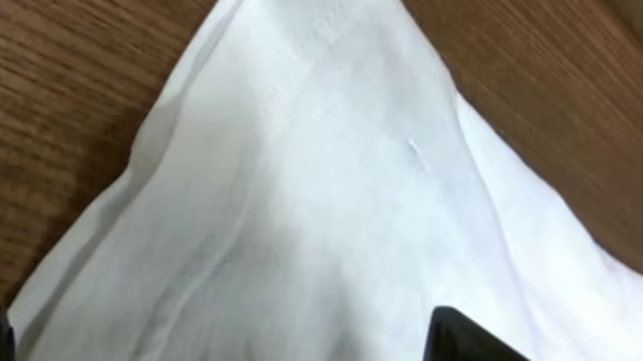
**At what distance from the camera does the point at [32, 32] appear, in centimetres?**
11.0 centimetres.

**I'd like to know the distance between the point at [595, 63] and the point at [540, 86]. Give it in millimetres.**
37 millimetres.

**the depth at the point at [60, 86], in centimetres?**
11.4 centimetres.

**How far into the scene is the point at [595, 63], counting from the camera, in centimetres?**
24.1 centimetres.

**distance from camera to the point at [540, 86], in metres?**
0.220 metres.

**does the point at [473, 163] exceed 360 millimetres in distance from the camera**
Nope.

